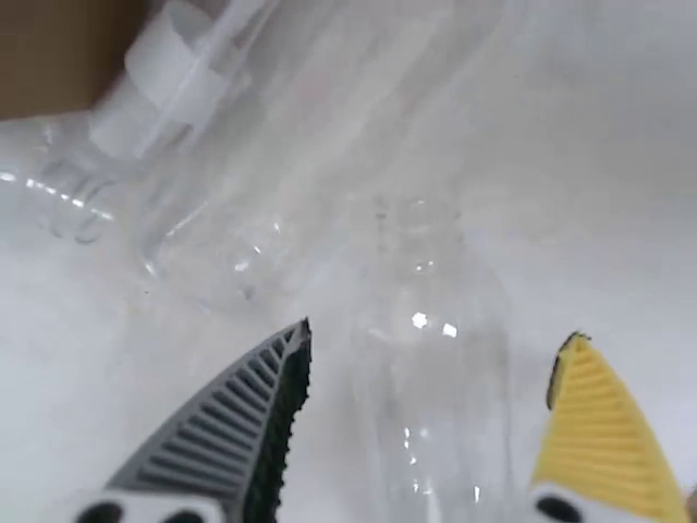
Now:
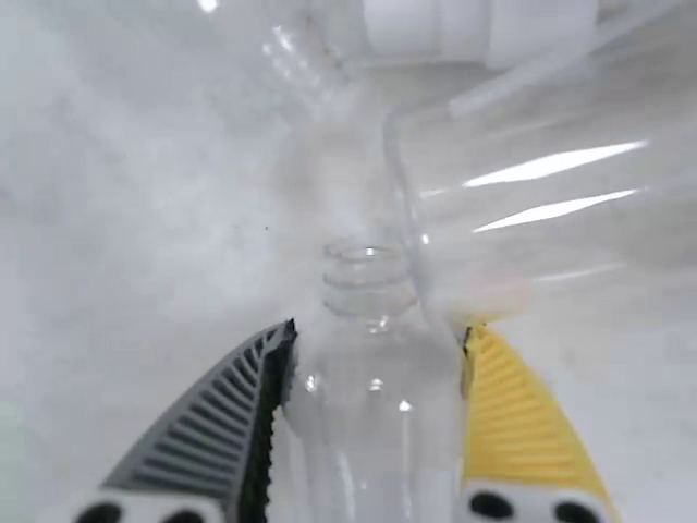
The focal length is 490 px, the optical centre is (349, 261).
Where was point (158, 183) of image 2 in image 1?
[72, 297]
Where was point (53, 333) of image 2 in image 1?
[59, 430]
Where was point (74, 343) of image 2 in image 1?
[75, 431]
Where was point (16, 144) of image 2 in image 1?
out of view
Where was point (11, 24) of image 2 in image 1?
out of view
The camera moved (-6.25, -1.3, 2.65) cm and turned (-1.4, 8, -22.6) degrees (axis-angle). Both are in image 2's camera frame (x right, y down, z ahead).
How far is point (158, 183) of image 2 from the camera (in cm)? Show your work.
Same point in image 1: (72, 297)
Lens distortion: small
Corrected for the turn = (72, 297) rotated by (1.4, -8, 22.6) degrees = (-15, 154)
Disparity in x = -15 - 158 = -173 px
Pixels from centre = -15 - 349 = -364 px
Depth = (focal length * move right - pixels from centre * move ahead) / disparity = (490 * (-6.25) - (-364) * 2.65) / (-173) = (-3062.5 - (-964.6)) / (-173) = -2097.9 / (-173) = 12.1 cm
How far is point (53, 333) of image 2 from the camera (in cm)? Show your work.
Same point in image 1: (59, 430)
Lens distortion: small
Corrected for the turn = (59, 430) rotated by (1.4, -8, 22.6) degrees = (-86, 284)
Disparity in x = -86 - 53 = -139 px
Pixels from centre = -86 - 349 = -435 px
Depth = (focal length * move right - pixels from centre * move ahead) / disparity = (490 * (-6.25) - (-435) * 2.65) / (-139) = (-3062.5 - (-1152.75)) / (-139) = -1909.75 / (-139) = 13.7 cm
